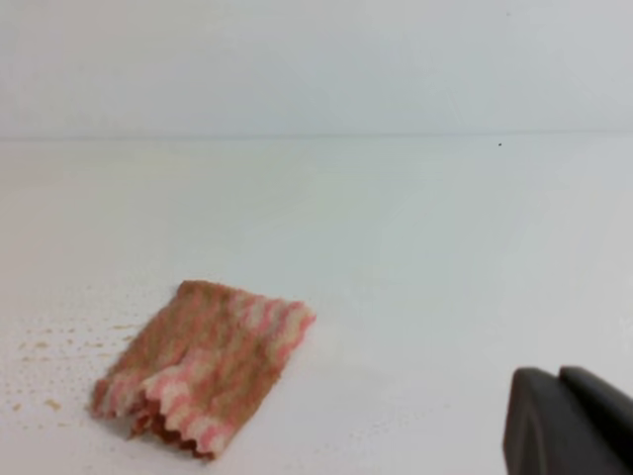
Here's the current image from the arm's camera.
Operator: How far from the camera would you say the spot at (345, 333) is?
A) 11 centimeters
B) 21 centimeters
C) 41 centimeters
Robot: C)
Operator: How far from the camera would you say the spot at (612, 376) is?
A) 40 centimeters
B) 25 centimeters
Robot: A)
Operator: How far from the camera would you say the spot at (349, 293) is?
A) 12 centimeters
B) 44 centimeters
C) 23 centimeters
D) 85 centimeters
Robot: B)
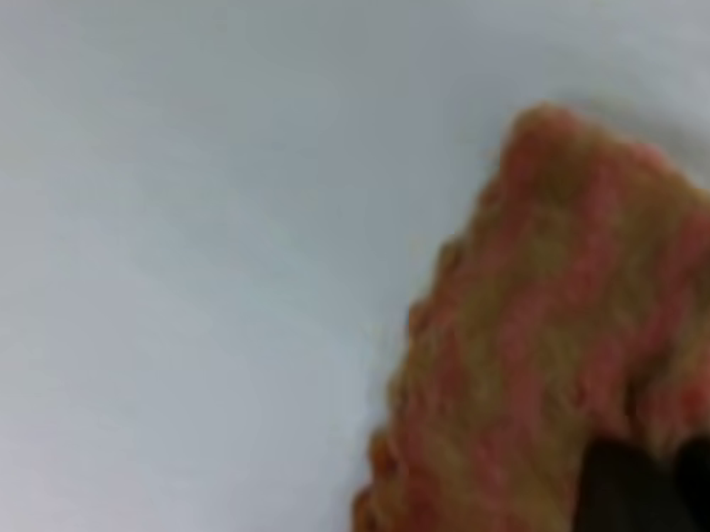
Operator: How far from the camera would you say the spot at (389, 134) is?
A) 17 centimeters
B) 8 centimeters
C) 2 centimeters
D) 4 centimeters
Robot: A)
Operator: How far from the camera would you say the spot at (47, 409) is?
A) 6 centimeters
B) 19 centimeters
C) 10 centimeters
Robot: B)
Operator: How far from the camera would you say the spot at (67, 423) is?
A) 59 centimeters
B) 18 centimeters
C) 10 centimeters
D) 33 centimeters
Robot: B)
